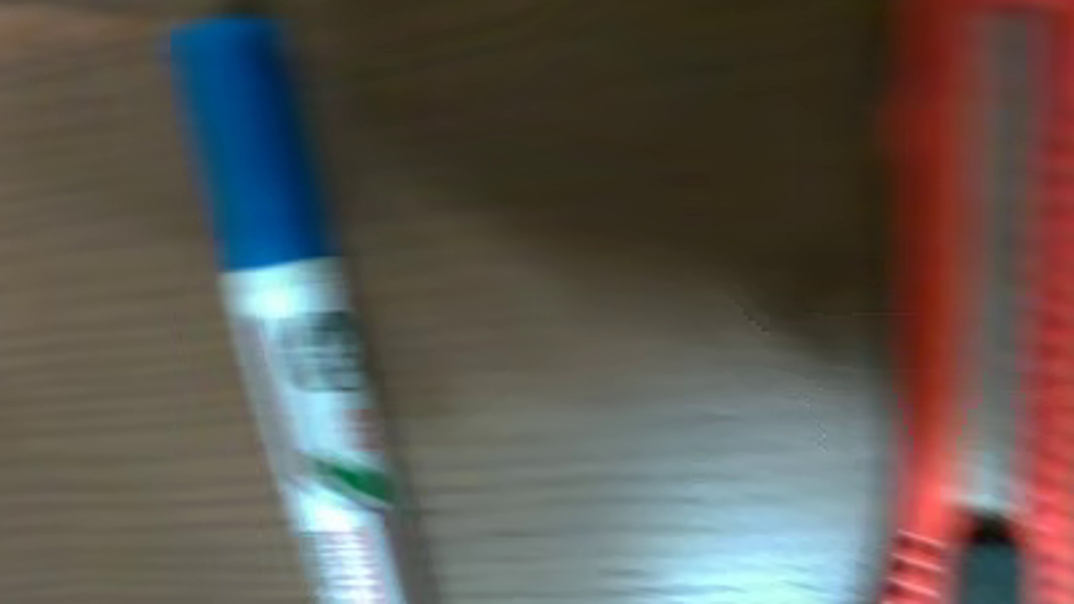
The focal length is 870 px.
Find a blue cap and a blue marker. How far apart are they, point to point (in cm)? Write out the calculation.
Blue cap: at (231, 68), depth ≈ 13.2 cm
Blue marker: at (284, 284), depth ≈ 13.7 cm
Gap across the image ≈ 3.3 cm
Depth gap = 13.7 - 13.2 = 0.5 cm
Total distance = sqrt(gap across the image^2 + depth gap^2) = sqrt(3.3^2 + 0.5^2) = 3.3 cm
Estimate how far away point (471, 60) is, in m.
0.14
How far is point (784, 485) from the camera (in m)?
0.14
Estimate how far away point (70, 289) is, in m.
0.16
